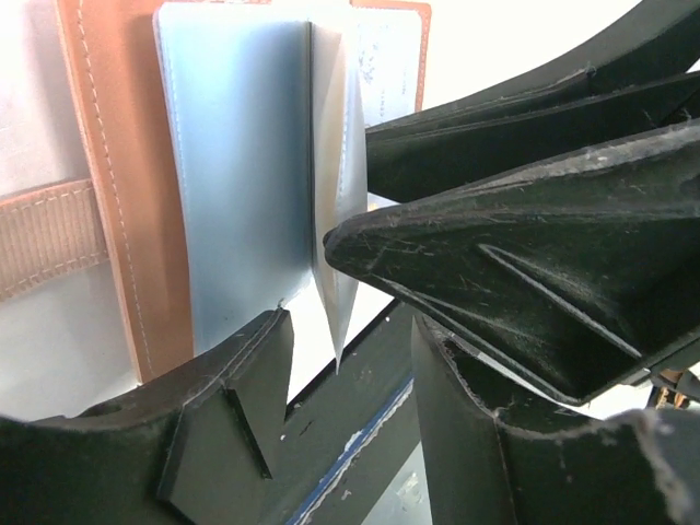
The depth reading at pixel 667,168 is 97 mm.
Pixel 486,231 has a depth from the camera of 107 mm.
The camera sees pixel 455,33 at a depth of 238 mm.
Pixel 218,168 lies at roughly 133 mm from the camera.
